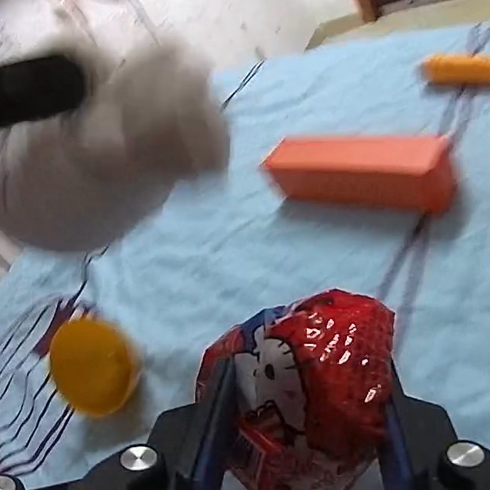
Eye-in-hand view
<question>If the long orange box at (402, 173) had to be moved to sit on the centre marker, should it go right or left?</question>
<answer>Left.</answer>
<question>Where should a robot be, right or left of the long orange box at (402, 173), to pull it away from the side edge of the picture it's nearest?</question>
<answer>Left.</answer>
